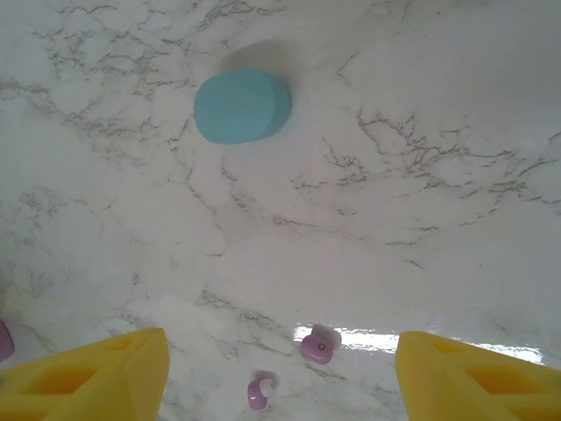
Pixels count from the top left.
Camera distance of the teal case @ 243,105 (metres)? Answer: 0.20 m
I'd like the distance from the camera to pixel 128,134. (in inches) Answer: 11 in
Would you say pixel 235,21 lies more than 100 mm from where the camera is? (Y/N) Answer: Y
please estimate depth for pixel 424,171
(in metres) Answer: 0.18 m
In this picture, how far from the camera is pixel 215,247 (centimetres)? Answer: 26 cm
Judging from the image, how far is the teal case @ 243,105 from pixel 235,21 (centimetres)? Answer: 6 cm
